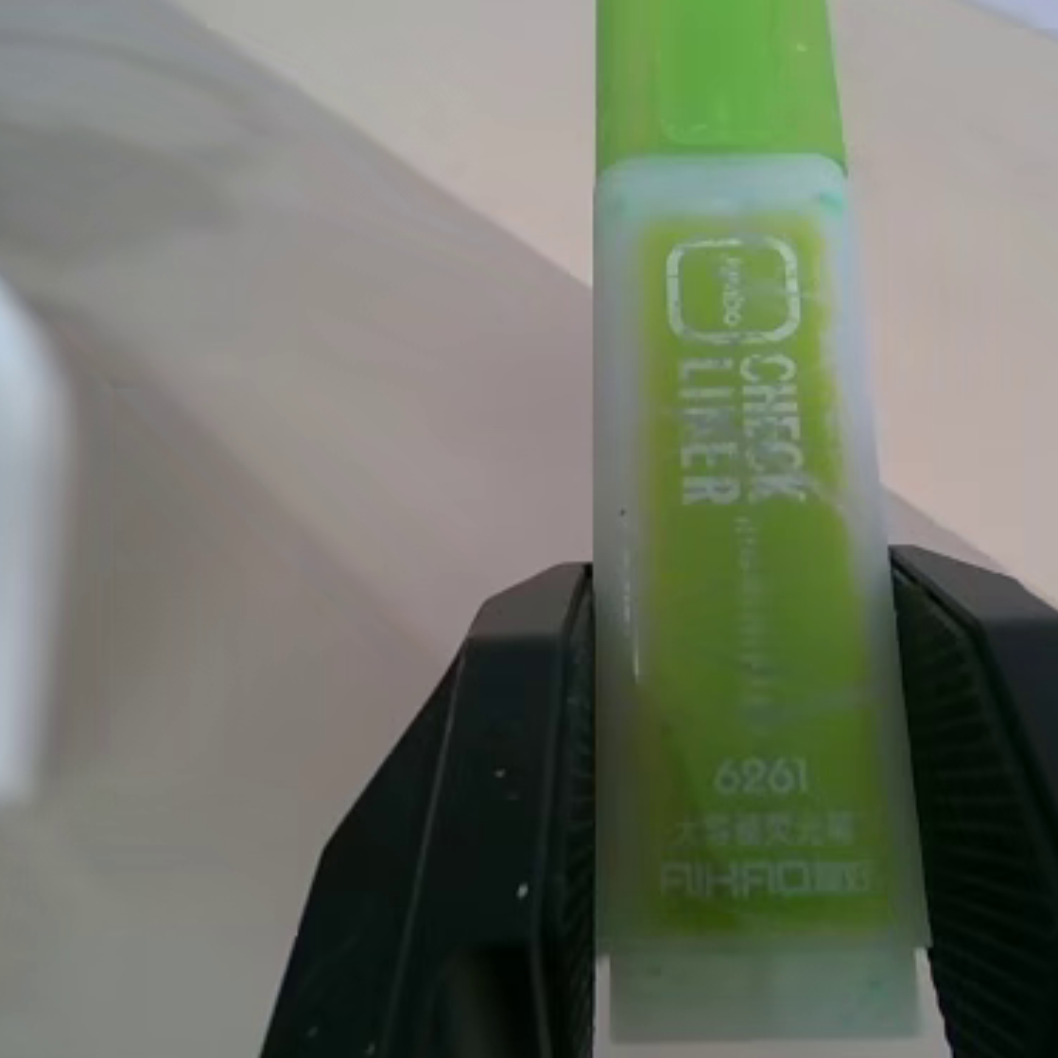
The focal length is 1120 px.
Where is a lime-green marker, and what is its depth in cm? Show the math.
Position in the image: (747, 560)
Opposite edges: (595, 475), (876, 471)
Span in the image = √((876 − 595)² + (475 − 471)²) = 281 px
True span ≈ 2.2 cm
Depth = focal length × true span ÷ span in the image = 1120 × 2.2 ÷ 281 = 8.8 cm
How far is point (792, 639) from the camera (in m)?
0.084
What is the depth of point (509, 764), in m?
0.066
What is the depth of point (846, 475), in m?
0.088
